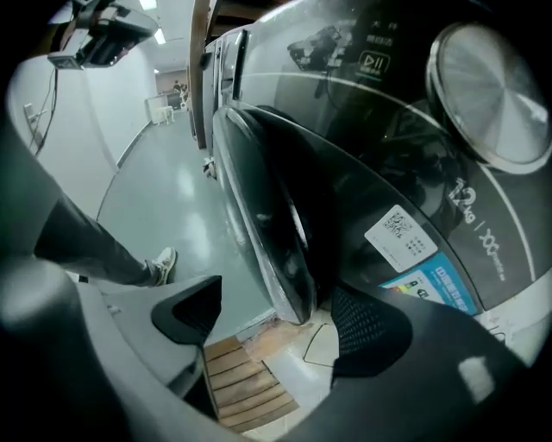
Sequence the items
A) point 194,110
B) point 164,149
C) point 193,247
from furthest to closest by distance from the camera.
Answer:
point 164,149 > point 194,110 > point 193,247

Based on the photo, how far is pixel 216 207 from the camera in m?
0.92

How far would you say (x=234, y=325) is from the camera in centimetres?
50.4

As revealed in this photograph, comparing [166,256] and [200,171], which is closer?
[166,256]

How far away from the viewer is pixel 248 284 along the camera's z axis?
25.16 inches

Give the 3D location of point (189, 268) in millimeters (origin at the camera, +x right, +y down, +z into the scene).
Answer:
(-491, 300, 628)

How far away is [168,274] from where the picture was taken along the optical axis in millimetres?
580

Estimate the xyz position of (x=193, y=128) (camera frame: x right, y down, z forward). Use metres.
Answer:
(-1.166, -1.239, 1.455)

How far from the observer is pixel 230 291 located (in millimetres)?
602

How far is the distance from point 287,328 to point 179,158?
1.89 m

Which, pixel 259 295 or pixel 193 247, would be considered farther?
pixel 193 247

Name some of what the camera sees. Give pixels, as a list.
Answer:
- big silver knob (496,96)

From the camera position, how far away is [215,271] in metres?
0.65

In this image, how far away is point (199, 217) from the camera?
84.6 cm

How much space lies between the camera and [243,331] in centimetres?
49.0

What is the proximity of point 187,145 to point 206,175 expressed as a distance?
2.992 ft

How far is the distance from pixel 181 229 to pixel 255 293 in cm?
63.7

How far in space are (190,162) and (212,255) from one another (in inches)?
44.99
